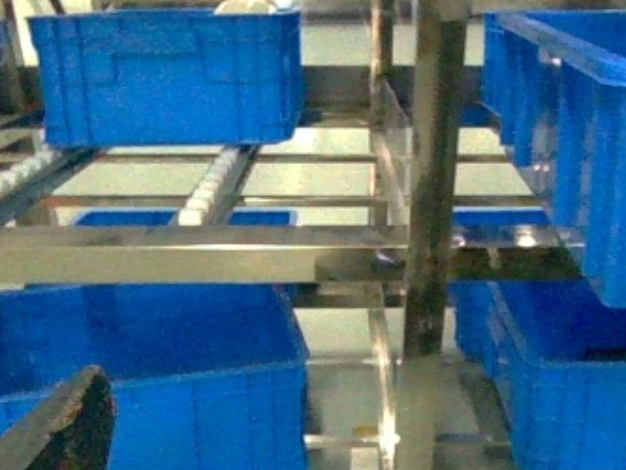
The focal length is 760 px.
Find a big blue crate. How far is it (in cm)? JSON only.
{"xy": [130, 78], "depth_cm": 94.1}
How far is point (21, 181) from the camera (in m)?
0.871
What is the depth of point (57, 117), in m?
0.952
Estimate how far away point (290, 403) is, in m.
0.935
